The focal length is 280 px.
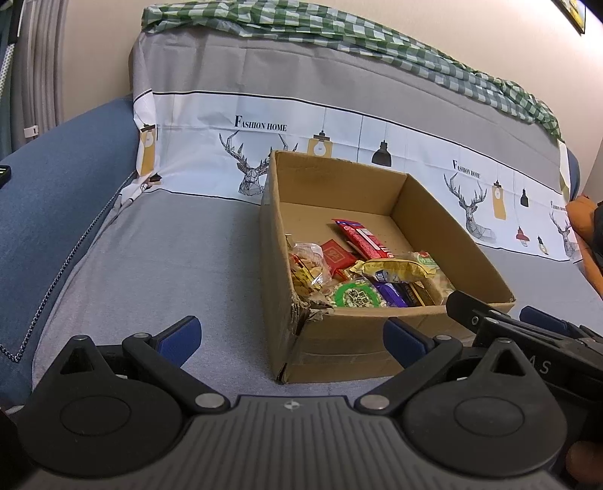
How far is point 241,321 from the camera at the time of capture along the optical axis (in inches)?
13.38

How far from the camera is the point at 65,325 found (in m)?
0.248

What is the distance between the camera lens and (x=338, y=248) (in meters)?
0.435

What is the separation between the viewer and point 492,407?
4.7cm

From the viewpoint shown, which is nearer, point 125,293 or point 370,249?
point 125,293

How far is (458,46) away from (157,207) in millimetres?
1096

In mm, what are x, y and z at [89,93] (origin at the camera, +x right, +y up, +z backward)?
(-694, 540, -643)

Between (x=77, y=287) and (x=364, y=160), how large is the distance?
670 millimetres

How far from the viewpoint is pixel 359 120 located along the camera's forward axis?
64.5 centimetres

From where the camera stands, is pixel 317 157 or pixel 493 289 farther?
pixel 317 157

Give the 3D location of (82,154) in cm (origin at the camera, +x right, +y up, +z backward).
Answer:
(-32.8, 15.3, -32.4)

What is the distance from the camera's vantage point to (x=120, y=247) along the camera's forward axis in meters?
0.386

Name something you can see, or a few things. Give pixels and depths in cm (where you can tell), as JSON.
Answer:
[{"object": "red bar", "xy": [362, 236], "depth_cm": 45.4}, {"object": "purple wrapper", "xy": [392, 289], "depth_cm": 35.9}, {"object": "clear biscuit bag", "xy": [307, 264]}, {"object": "open cardboard box", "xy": [338, 339], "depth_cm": 23.1}, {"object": "green round pack", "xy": [356, 295], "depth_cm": 33.6}, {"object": "blue armrest", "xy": [64, 188], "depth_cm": 27.4}]

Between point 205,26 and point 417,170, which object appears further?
point 417,170

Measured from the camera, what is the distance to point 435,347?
0.090 metres

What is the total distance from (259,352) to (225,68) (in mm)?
621

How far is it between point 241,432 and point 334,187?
505mm

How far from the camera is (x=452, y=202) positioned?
2.302ft
